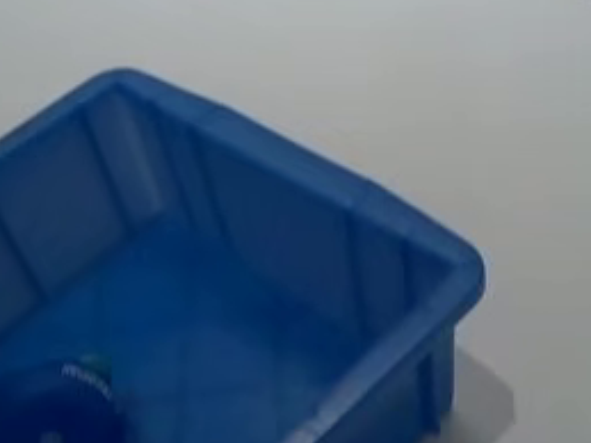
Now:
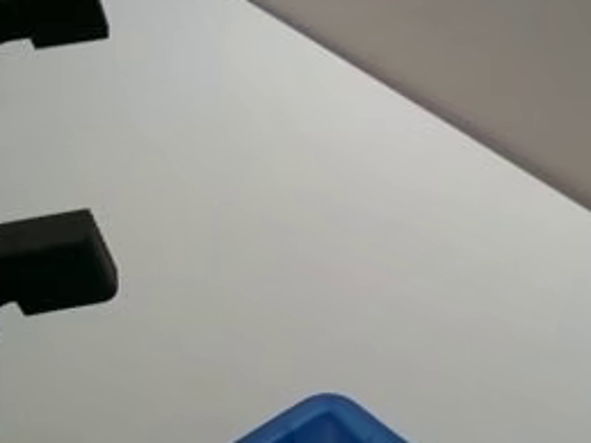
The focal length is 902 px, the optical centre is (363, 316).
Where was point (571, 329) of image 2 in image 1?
[381, 20]
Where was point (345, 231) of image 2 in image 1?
out of view
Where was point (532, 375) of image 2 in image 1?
[346, 65]
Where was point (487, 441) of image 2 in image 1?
[306, 128]
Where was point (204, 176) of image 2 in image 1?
out of view
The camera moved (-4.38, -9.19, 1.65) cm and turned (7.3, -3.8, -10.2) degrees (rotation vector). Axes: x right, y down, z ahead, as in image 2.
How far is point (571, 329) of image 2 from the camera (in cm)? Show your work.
Match in image 1: (381, 20)
Lens distortion: small
Corrected for the turn = (381, 20) rotated by (-7.3, 3.8, 10.2) degrees = (480, 154)
Shift in y = 154 - 329 = -175 px
Pixels from centre = 154 - 316 = -162 px
Depth = (focal length * move down - pixels from centre * move ahead) / shift = (902 * (-9.19) - (-162) * 1.65) / (-175) = (-8289.38 - (-267.3)) / (-175) = -8022.08 / (-175) = 45.8 cm
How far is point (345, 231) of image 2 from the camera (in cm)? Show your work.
Match in image 1: out of view, so can't triangulate
Depth by eye ~ 51.7 cm
